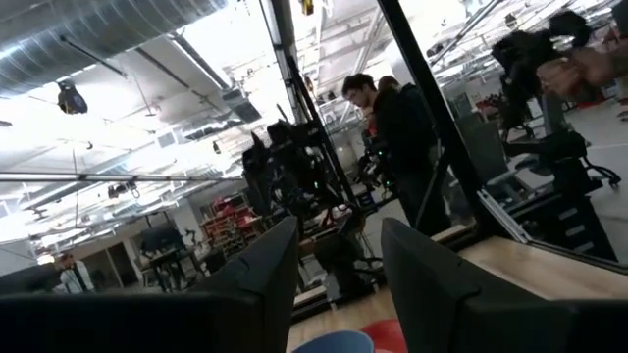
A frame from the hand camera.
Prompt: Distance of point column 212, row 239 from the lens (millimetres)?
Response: 5344 millimetres

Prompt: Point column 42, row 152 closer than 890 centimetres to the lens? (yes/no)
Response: yes

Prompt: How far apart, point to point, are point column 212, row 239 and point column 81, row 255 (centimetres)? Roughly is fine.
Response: 188 centimetres

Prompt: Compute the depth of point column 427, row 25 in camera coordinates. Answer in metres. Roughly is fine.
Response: 4.21 metres

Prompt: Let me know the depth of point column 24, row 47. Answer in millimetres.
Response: 2190 millimetres

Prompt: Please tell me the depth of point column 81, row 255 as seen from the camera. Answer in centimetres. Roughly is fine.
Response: 471 centimetres

